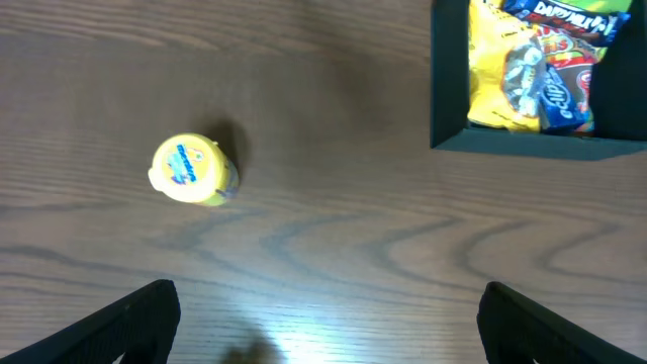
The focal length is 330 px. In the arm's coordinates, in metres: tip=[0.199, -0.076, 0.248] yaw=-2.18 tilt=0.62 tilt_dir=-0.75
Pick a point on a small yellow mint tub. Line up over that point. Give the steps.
Small yellow mint tub: at (192, 172)
Spot straight below the gripper: (299, 251)
Error right in the picture ≈ -0.088 m
Error up in the picture ≈ 0.065 m
Picture right, in the arm's axes = (cos(yaw), sin(yaw)) = (cos(-2.18), sin(-2.18)) = (-0.572, -0.820)
Picture up, in the arm's axes = (-sin(yaw), cos(yaw)) = (0.820, -0.572)
Move = error right × picture right + error up × picture up = -0.088 × (-0.572, -0.820) + 0.065 × (0.820, -0.572) = (0.104, 0.035) m
Target = tip + move = (0.199, -0.076) + (0.104, 0.035) = (0.303, -0.041) m
Length of the move = √(0.104² + 0.035²) = 0.110 m
Lined up before the move (within 0.02 m)? 0.110 ≥ 0.02, so no
